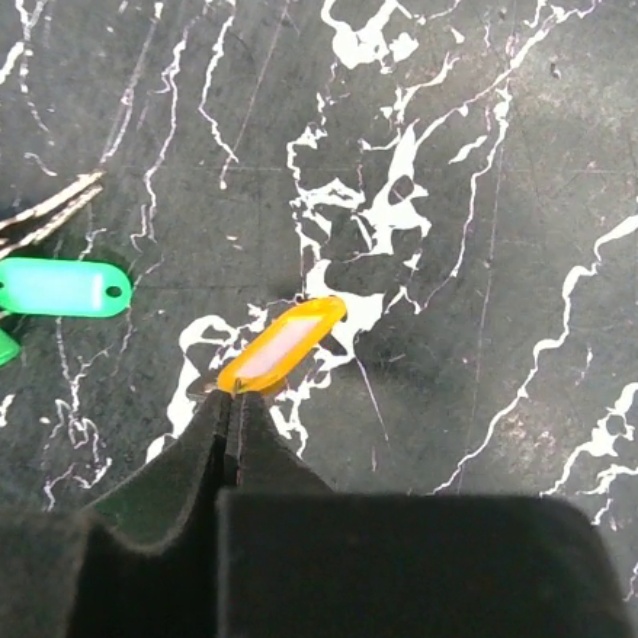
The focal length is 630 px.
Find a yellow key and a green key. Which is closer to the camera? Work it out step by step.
Yellow key: at (275, 352), depth ≈ 16.3 cm
Green key: at (39, 287), depth ≈ 21.8 cm
Compare the depths: 16.3 < 21.8
Closer: yellow key
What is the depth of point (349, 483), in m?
0.227
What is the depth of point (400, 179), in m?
0.195
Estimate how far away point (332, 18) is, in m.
0.189
